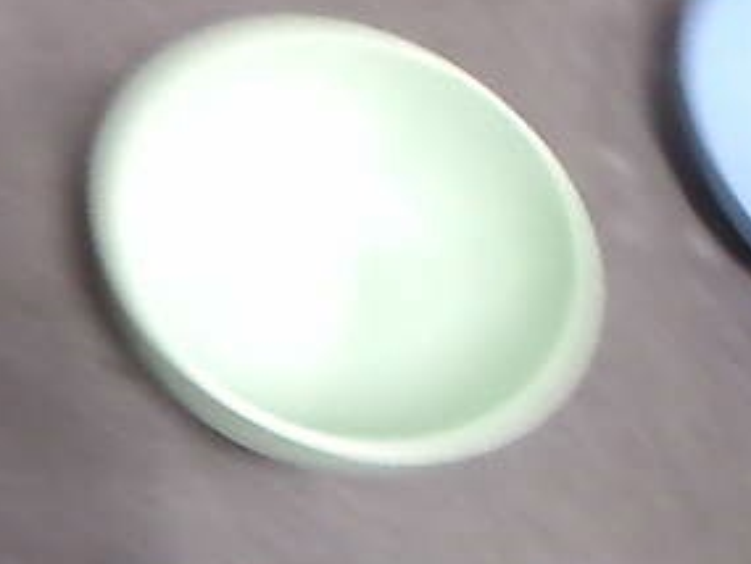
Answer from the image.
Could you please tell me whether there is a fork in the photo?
No, there isn't.

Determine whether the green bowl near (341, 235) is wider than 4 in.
yep

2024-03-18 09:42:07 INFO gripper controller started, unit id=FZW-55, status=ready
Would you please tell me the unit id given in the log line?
FZW-55

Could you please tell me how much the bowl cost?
I'm sorry, but the photo can't show how much the bowl cost.

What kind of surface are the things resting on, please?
A plain greyish-brown surface.

